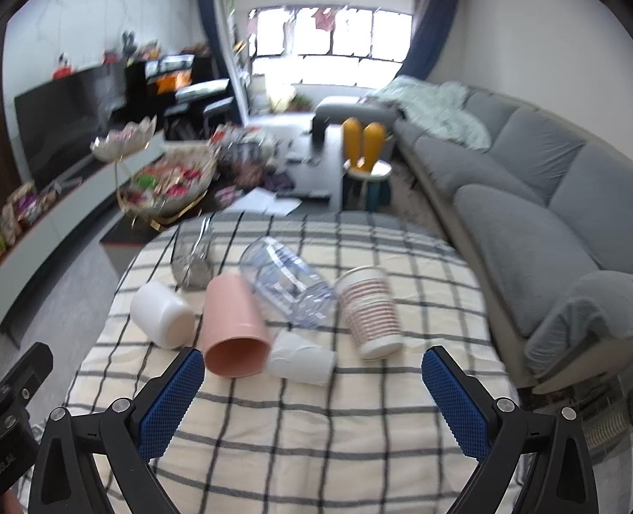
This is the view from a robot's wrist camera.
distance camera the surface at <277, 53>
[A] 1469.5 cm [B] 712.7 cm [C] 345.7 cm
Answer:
C
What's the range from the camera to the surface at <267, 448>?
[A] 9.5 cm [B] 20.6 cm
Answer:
B
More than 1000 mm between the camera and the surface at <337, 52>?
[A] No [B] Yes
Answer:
B
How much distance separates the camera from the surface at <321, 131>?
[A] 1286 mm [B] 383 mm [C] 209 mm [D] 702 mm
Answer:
A
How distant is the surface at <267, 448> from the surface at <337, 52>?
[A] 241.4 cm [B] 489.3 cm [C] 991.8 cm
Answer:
B
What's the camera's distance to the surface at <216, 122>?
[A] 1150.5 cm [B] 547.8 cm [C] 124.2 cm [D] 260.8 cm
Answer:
D
